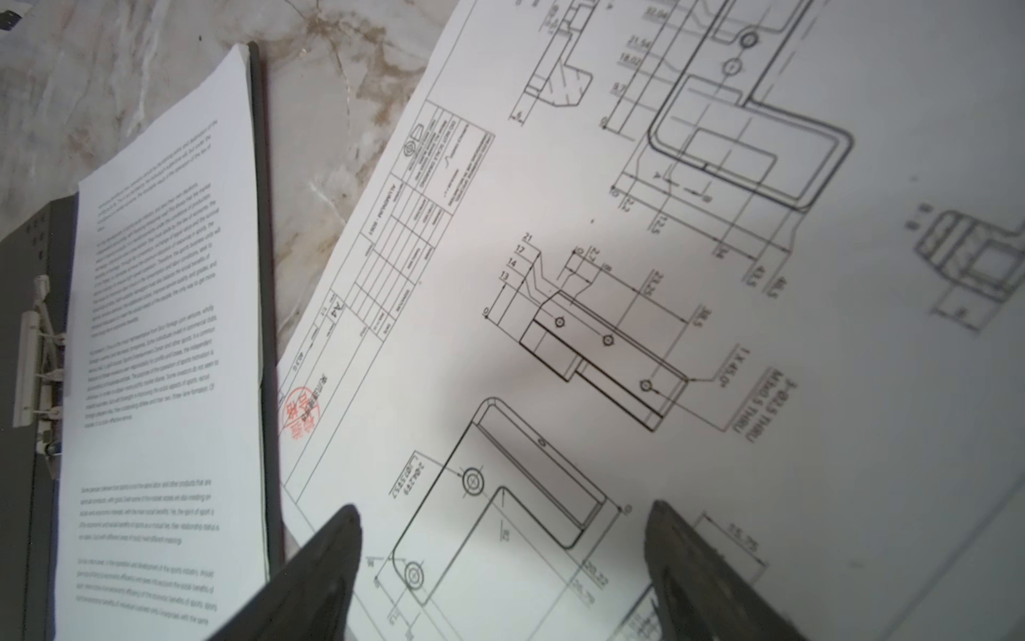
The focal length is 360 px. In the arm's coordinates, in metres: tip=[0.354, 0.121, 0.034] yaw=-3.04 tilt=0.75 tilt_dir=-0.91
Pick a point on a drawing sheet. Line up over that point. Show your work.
Drawing sheet: pixel (554, 222)
Where the gripper would land: (527, 499)
Error right in the image ≈ 0.011 m
Error up in the image ≈ 0.080 m
Image right, in the arm's axes = (cos(yaw), sin(yaw)) = (cos(-3.04), sin(-3.04)) = (-0.995, -0.101)
Image up, in the arm's axes = (-sin(yaw), cos(yaw)) = (0.101, -0.995)
Move = error right × image right + error up × image up = 0.011 × (-0.995, -0.101) + 0.080 × (0.101, -0.995) = (-0.003, -0.081) m
New position = tip + move = (0.354, 0.121) + (-0.003, -0.081) = (0.351, 0.040) m
Distance to move = √((-0.003)² + (-0.081)²) = 0.081 m
Lined up before moving (within 0.02 m)? 0.081 ≥ 0.02, so no
